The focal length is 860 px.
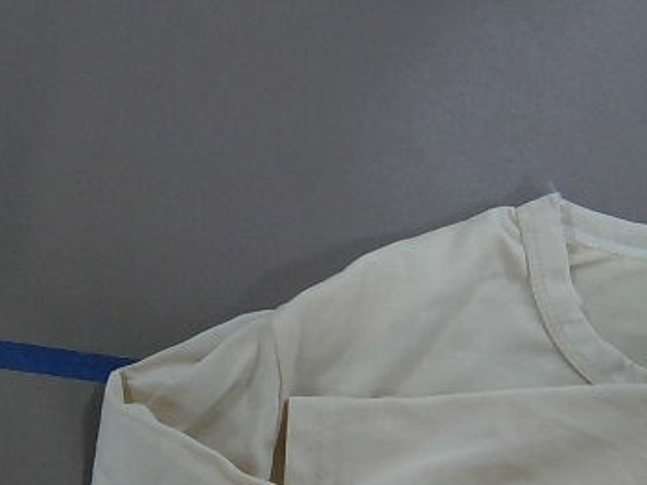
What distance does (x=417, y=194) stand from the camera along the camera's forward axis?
1.163 ft

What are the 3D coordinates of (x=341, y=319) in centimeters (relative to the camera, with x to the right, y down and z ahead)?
(0.7, 3.0, 33.1)

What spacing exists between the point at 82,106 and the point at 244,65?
0.068m

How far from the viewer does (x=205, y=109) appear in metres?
0.340

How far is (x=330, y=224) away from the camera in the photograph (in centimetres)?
34.3

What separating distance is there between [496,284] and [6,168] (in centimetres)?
19.7

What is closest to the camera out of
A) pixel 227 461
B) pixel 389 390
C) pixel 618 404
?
pixel 227 461

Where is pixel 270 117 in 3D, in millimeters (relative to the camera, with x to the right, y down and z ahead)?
(-22, -51, 346)

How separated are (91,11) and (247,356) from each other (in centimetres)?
15.1

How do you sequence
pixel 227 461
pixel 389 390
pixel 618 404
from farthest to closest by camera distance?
1. pixel 618 404
2. pixel 389 390
3. pixel 227 461

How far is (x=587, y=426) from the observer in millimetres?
348

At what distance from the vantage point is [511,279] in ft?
1.162

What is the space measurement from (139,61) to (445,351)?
0.166m

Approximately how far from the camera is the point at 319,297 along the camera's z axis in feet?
1.082

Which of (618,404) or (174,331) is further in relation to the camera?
(618,404)

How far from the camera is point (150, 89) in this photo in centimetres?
33.6

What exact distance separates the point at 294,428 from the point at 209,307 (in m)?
0.055

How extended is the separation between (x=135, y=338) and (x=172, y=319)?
1.5cm

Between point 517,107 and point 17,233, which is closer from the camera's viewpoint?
point 17,233

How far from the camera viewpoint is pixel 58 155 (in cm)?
32.1

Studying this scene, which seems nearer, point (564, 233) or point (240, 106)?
point (240, 106)

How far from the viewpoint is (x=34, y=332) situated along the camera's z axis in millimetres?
305

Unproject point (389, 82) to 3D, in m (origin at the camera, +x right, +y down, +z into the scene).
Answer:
(0.027, -0.067, 0.363)
